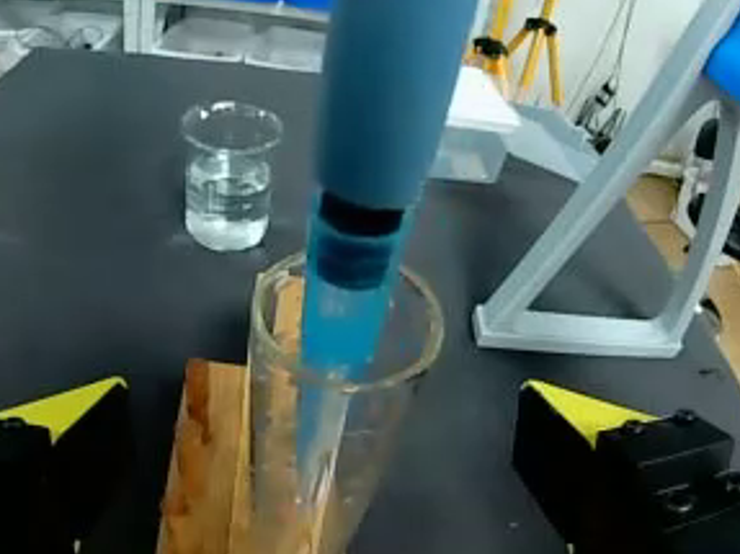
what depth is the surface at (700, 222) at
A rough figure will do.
30 centimeters.
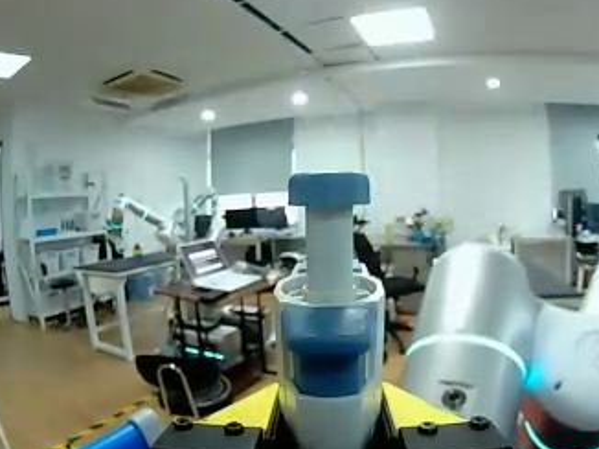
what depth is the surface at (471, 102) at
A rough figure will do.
471 centimeters.
